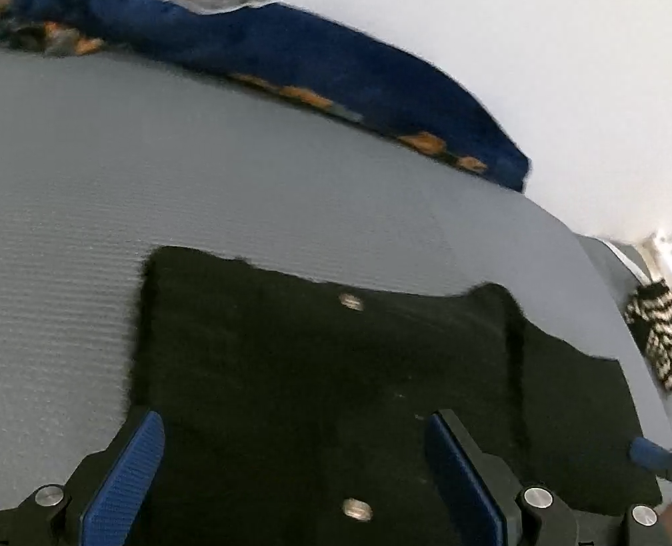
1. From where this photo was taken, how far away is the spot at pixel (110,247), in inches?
8.9
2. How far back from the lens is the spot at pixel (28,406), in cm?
14.4
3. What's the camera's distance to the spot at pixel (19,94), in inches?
10.8
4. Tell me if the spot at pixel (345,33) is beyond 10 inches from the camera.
yes
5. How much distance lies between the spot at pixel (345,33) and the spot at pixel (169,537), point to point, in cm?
53.0
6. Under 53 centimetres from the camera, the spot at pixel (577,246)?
no
